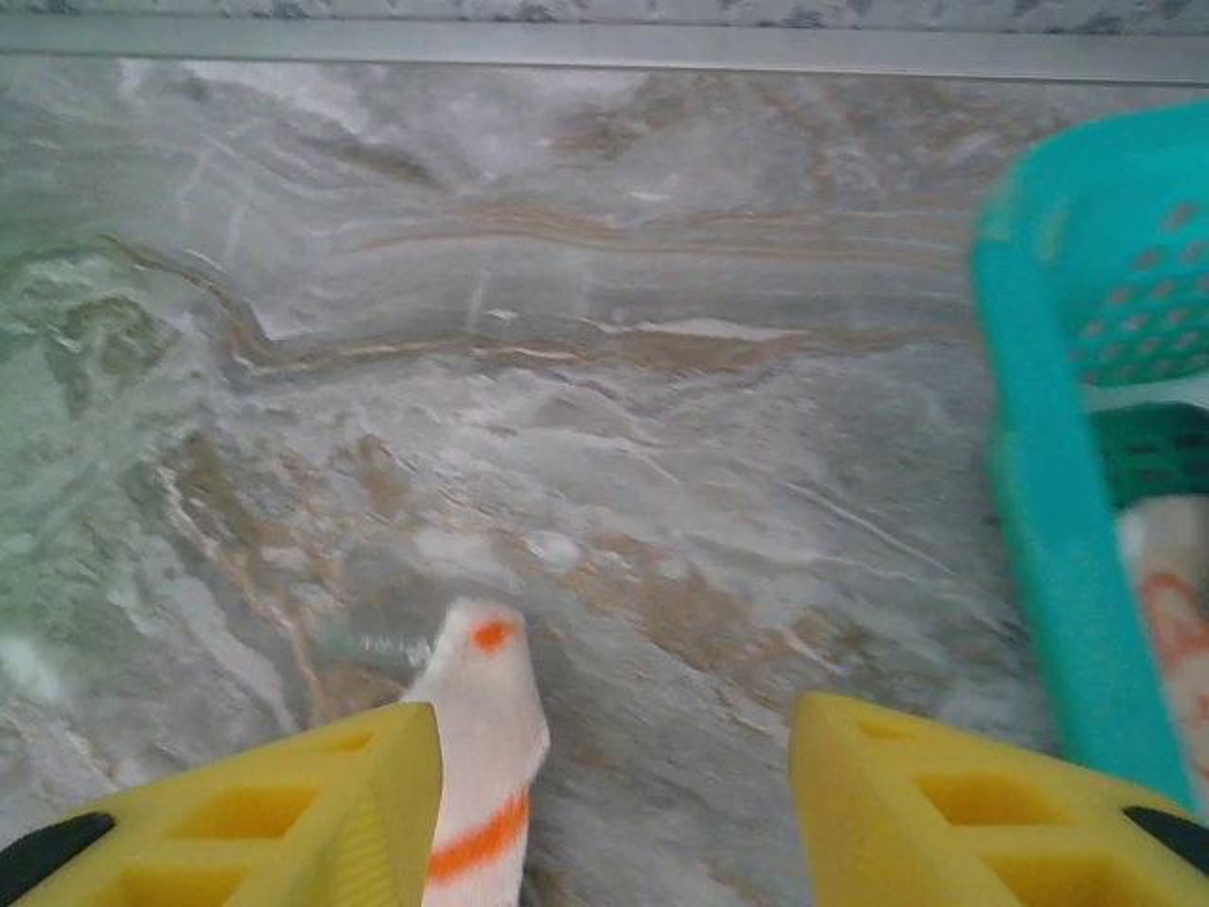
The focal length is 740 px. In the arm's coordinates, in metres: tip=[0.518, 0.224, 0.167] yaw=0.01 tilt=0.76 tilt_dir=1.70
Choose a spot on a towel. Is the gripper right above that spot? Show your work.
Towel: pixel (482, 747)
Going straight down, the gripper lands at: (665, 708)
Gap right in the picture ≈ -0.043 m
Gap up in the picture ≈ -0.008 m
Picture right, in the arm's axes = (cos(yaw), sin(yaw)) = (cos(0.01), sin(0.01)) = (1.000, 0.010)
Picture up, in the arm's axes = (-sin(yaw), cos(yaw)) = (-0.010, 1.000)
Move = gap right · picture right + gap up · picture up = -0.043 · (1.000, 0.010) + (-0.008) · (-0.010, 1.000) = (-0.043, -0.008) m
New position = tip + move = (0.518, 0.224) + (-0.043, -0.008) = (0.475, 0.216) m
Distance to move = √((-0.043)² + (-0.008)²) = 0.044 m
Lined up (within 0.02 m)? 0.044 ≥ 0.02, so no
